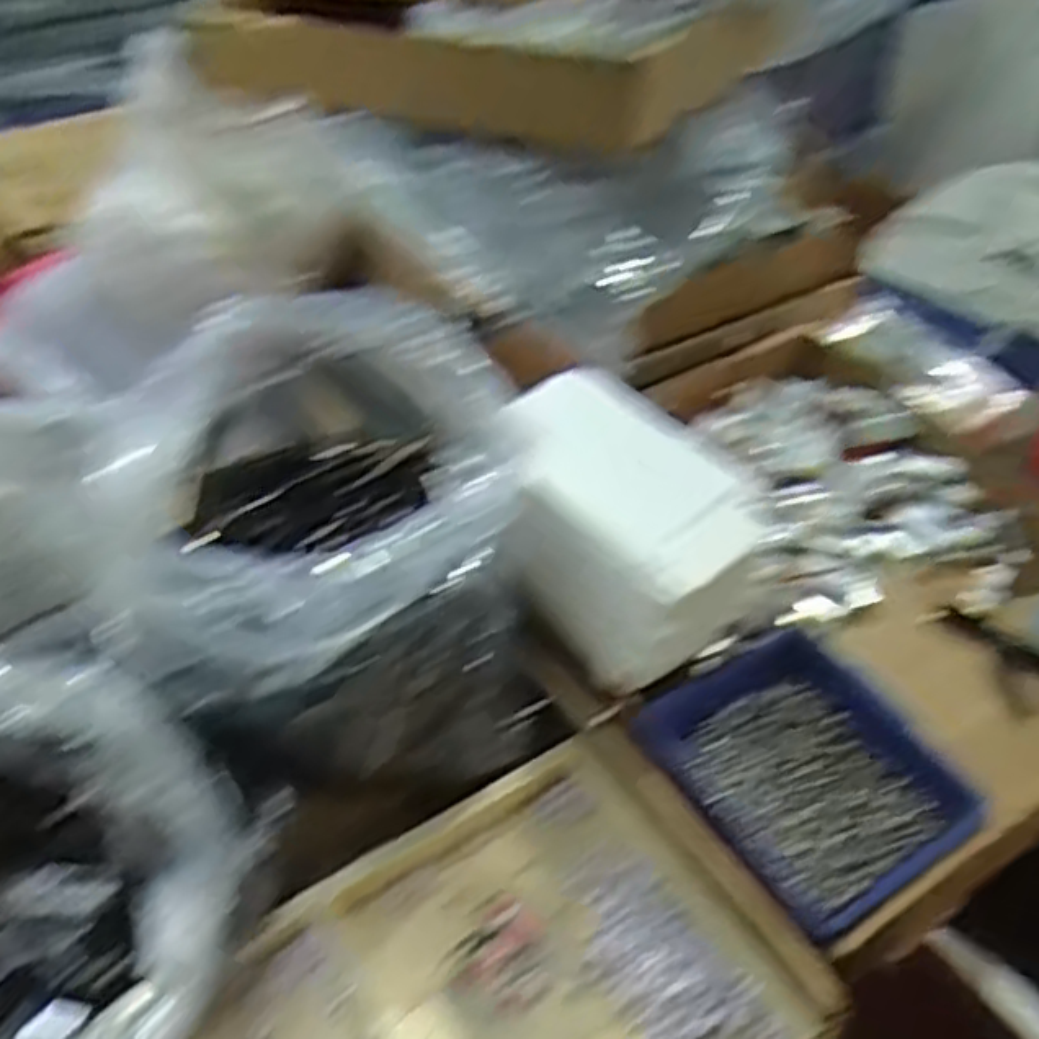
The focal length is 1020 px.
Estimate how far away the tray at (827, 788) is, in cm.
53.2
